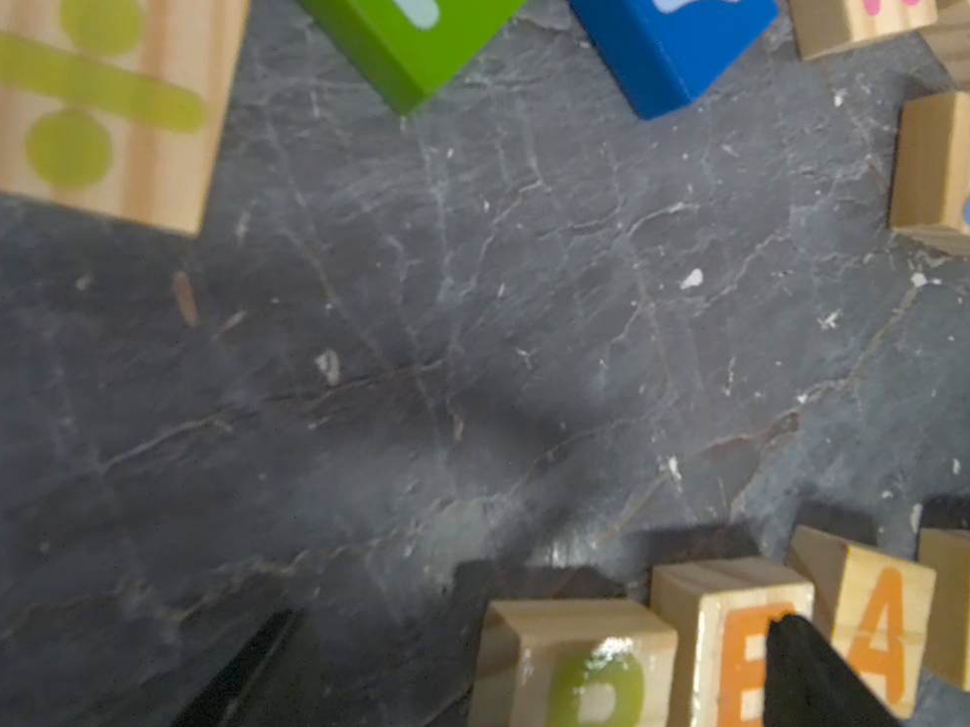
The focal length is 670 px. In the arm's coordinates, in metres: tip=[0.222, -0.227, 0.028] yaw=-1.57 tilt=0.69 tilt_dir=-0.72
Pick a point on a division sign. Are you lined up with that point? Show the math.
Division sign: pixel (63, 60)
Spot straight below the gripper: (505, 626)
Error right in the image ≈ -0.058 m
Error up in the image ≈ 0.072 m
Image right, in the arm's axes = (cos(yaw), sin(yaw)) = (cos(-1.57), sin(-1.57)) = (0.001, -1.000)
Image up, in the arm's axes = (-sin(yaw), cos(yaw)) = (1.000, 0.001)
Move = error right · image right + error up · image up = -0.058 · (0.001, -1.000) + 0.072 · (1.000, 0.001) = (0.072, 0.058) m
New position = tip + move = (0.222, -0.227) + (0.072, 0.058) = (0.294, -0.169) m
Distance to move = √(0.072² + 0.058²) = 0.092 m
Lined up (within 0.02 m)? 0.092 ≥ 0.02, so no
